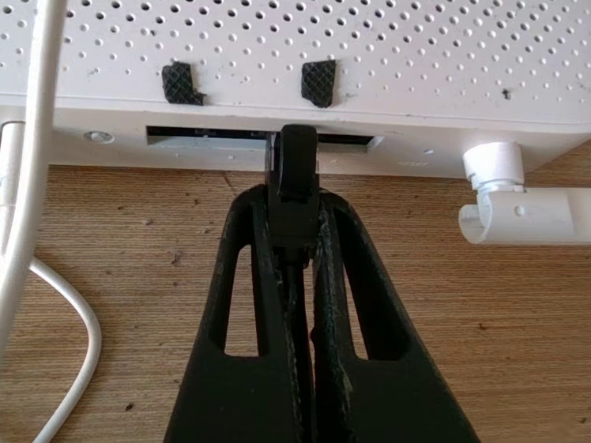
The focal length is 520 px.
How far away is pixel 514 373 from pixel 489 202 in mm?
53

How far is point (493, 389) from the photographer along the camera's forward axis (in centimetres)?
15.0

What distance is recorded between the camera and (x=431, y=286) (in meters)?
0.156

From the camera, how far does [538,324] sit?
15.9cm

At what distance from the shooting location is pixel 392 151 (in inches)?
5.63

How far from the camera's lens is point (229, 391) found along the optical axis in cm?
7.6

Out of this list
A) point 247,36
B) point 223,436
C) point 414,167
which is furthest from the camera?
point 414,167

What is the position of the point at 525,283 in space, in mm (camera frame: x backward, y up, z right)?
(-162, -19, 69)

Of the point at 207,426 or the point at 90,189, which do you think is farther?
the point at 90,189

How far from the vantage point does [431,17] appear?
0.446 ft

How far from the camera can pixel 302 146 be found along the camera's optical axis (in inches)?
4.71

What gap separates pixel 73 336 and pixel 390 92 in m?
0.102

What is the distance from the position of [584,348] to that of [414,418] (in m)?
0.110

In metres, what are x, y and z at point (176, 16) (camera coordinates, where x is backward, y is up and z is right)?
(-0.121, 0.049, -0.029)

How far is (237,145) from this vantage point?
0.449 ft

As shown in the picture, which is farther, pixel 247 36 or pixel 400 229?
pixel 400 229

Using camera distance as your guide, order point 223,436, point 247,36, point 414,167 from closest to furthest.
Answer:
point 223,436
point 247,36
point 414,167

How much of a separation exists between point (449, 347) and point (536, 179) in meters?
0.063

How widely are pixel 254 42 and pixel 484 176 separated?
0.070 m

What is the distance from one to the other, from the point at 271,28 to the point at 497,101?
6.0 centimetres

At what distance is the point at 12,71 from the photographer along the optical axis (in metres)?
0.110

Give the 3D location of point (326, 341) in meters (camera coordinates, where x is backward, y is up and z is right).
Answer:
(-0.088, -0.021, 0.005)

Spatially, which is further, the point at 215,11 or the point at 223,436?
the point at 215,11
